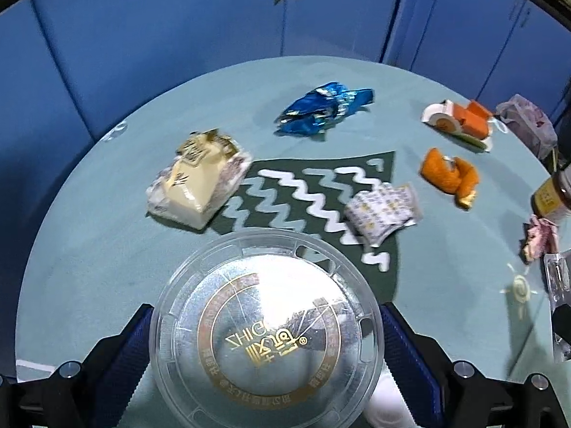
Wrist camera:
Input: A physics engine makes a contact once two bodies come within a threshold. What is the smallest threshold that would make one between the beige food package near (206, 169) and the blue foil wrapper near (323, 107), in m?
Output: 0.035
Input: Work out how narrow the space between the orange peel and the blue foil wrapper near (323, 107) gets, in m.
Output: 0.070
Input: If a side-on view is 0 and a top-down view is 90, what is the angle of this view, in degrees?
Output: 58
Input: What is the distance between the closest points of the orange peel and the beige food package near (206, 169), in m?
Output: 0.138
